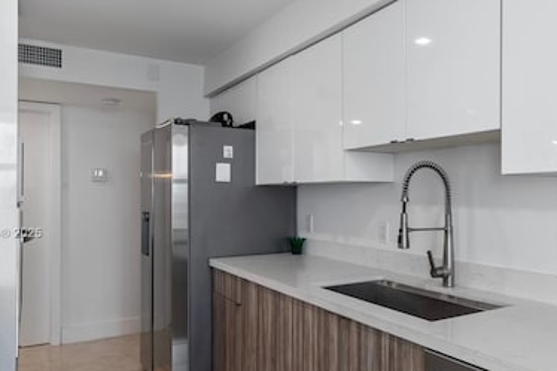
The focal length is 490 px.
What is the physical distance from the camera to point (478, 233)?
2.06 metres

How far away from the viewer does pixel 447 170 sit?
2.25 metres

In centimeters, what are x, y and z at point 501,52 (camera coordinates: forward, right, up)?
(165, 76, 45)

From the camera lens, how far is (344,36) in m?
2.53

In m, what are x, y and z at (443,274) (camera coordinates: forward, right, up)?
(2.06, 0.72, -0.39)

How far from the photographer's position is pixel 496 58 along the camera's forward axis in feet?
5.47

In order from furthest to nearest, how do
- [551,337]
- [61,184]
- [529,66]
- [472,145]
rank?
[61,184], [472,145], [529,66], [551,337]

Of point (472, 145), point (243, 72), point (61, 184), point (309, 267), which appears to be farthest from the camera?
point (61, 184)

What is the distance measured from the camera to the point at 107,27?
348 cm

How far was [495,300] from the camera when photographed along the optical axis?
5.98 ft

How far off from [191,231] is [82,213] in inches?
82.7

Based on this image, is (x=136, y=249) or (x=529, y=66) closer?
(x=529, y=66)

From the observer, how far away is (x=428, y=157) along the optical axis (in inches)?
92.4

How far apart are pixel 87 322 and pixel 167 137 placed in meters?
2.42

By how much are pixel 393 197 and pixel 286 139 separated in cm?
79

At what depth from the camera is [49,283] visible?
4.63 meters

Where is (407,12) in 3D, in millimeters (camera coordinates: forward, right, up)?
(2104, 548, 721)

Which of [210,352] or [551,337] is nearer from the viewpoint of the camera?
[551,337]

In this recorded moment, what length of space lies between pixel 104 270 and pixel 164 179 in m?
2.01

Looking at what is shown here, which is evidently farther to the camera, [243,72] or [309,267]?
[243,72]

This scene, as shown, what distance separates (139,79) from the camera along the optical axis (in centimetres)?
409

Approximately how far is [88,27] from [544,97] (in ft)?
9.72

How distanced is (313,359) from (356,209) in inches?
45.2
